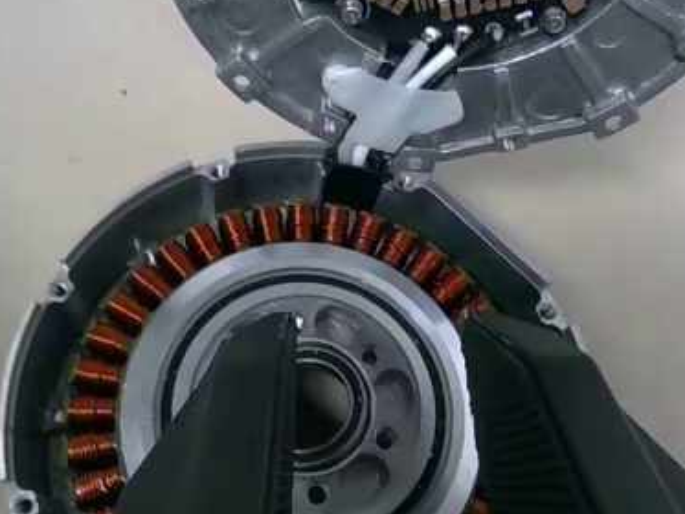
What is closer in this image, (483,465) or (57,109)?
(483,465)

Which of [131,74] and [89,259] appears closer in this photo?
[89,259]

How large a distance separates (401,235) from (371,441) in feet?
0.125

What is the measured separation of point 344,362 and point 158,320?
0.105ft

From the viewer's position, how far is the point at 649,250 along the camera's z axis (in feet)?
0.531

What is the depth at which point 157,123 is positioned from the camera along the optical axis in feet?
0.528

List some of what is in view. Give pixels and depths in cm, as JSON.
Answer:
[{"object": "rotor", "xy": [331, 408], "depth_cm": 11.9}, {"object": "small white connector", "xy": [390, 109], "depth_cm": 12.2}]

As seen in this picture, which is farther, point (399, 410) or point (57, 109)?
point (57, 109)

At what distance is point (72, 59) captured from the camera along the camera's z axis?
0.165 metres

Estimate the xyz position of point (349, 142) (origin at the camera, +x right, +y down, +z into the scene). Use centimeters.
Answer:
(0.1, -2.0, 12.8)

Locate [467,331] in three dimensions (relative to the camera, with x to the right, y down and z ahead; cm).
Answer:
(1.6, 1.0, 9.7)

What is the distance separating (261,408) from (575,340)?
0.067m

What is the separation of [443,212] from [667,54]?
0.044m

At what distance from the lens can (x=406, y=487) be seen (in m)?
0.114

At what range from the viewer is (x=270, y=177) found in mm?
133

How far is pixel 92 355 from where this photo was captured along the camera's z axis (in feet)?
0.391

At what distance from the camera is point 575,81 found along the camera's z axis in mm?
121

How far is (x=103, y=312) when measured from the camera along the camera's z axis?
4.85 inches
